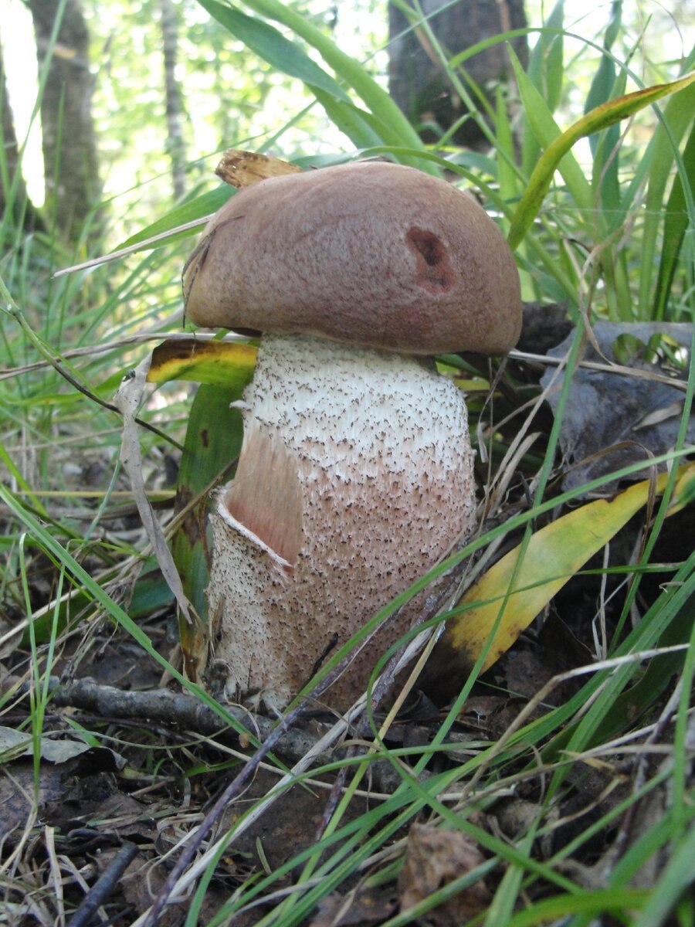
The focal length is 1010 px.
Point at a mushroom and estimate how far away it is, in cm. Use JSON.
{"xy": [343, 411], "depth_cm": 22.7}
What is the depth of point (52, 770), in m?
0.220
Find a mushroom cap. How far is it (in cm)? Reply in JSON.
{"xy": [358, 263], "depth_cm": 20.8}
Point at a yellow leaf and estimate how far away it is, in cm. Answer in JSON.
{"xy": [203, 361], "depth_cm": 25.9}
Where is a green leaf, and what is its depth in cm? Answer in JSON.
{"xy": [194, 497], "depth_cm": 26.5}
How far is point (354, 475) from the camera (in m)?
0.227
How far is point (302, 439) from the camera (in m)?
0.229
